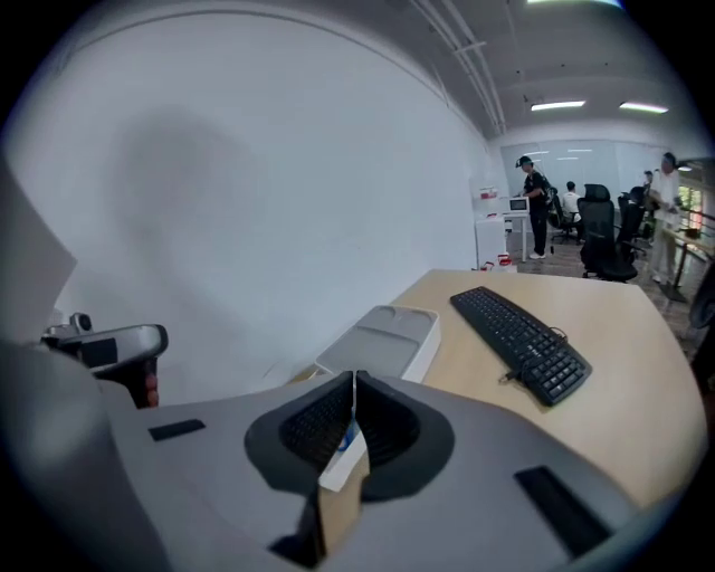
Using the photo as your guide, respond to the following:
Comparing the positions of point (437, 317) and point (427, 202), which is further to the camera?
point (427, 202)

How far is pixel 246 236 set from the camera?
0.335 meters

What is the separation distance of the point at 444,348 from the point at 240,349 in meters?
0.493

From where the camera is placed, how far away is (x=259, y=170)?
32.6 cm

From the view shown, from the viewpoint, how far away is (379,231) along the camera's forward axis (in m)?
0.596

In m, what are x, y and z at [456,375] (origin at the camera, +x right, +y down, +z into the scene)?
(0.208, 0.181, 0.300)

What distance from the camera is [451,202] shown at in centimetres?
102.9

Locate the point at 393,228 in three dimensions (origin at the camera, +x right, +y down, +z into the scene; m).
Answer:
(0.149, -0.244, 0.647)

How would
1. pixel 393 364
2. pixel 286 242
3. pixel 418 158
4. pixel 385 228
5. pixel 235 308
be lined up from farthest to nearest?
pixel 418 158 → pixel 385 228 → pixel 286 242 → pixel 235 308 → pixel 393 364

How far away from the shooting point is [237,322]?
338 millimetres

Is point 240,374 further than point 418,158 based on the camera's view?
No

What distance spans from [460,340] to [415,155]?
0.885m

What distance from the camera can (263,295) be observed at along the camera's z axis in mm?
373

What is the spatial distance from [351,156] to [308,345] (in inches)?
24.40

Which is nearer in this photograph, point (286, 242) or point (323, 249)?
point (286, 242)

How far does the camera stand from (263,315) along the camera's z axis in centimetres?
37.5

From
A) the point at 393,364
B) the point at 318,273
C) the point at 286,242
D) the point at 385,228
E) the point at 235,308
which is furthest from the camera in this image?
the point at 385,228

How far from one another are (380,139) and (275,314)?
2.500 ft

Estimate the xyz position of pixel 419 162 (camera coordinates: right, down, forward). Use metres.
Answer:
(0.332, -0.671, 0.740)

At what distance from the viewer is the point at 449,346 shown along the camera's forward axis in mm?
376

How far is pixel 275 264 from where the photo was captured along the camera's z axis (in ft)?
1.263

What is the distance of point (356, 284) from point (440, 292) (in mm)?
338

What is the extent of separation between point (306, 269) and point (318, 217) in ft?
0.498
